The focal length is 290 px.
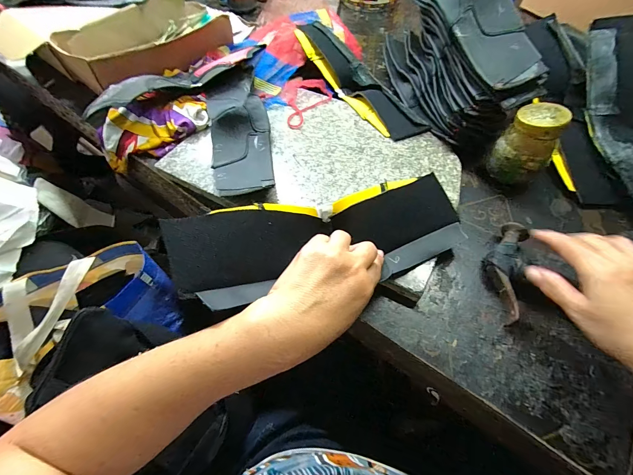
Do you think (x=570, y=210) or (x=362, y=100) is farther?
(x=362, y=100)

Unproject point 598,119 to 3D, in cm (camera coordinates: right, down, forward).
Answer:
(39.6, -16.6, 40.4)

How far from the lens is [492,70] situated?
37.2 cm

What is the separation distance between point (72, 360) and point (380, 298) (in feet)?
1.148

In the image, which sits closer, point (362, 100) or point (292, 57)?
point (362, 100)

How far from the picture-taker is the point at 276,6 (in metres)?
0.688

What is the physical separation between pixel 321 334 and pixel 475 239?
0.255 meters

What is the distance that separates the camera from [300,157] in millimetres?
424

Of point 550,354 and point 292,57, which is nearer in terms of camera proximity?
point 550,354

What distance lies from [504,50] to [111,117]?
1.964ft

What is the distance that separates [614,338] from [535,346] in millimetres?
82

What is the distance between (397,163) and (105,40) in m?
0.589

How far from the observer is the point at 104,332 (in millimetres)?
337

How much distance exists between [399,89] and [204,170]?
36.6cm

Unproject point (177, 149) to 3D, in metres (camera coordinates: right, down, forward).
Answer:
(-0.214, -0.136, 0.443)

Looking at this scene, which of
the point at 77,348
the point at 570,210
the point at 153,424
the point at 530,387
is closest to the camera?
the point at 153,424

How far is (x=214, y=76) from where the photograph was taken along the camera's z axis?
0.500m

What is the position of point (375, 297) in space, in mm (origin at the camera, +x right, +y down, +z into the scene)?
(71, 71, 343)

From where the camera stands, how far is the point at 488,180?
42.3cm

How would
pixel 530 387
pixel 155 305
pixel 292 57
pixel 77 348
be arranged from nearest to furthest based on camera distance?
pixel 530 387
pixel 77 348
pixel 155 305
pixel 292 57

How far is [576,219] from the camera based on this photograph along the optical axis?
0.378m

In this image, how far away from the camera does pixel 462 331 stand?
1.004 ft

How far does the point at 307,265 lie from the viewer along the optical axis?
0.789ft
